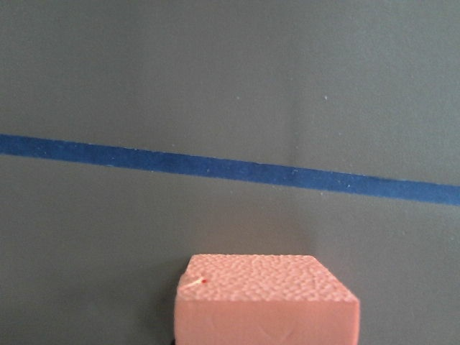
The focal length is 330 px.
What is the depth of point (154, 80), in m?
0.152
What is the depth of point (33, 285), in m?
0.150
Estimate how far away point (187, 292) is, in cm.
10.7
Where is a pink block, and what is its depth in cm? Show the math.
Position in the image: (237, 300)
Edges: (175, 299), (357, 299)
Size in the image = 357 − 175 = 182 px
Actual size ≈ 5.7 cm
Depth = focal length × actual size ÷ size in the image = 330 × 5.7 ÷ 182 = 10.3 cm
